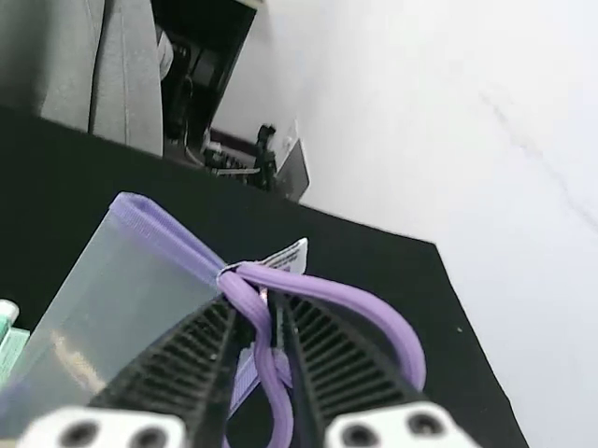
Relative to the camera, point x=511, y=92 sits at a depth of seventy-one centimetres.
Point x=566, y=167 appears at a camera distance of fifty-eight centimetres.
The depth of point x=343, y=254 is sixty-two centimetres.
